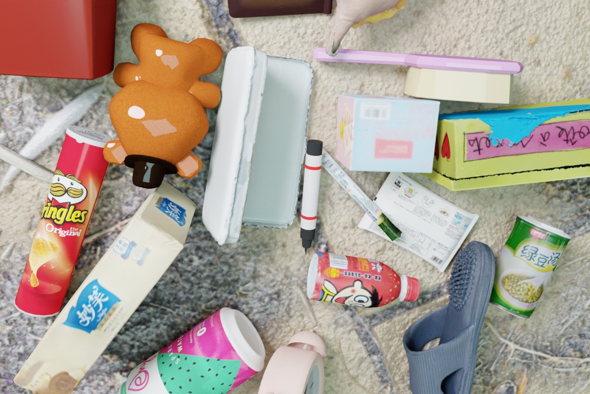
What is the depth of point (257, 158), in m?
0.494
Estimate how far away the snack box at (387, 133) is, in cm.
56.6
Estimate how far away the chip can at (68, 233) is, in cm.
56.4
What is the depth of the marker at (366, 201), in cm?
60.5
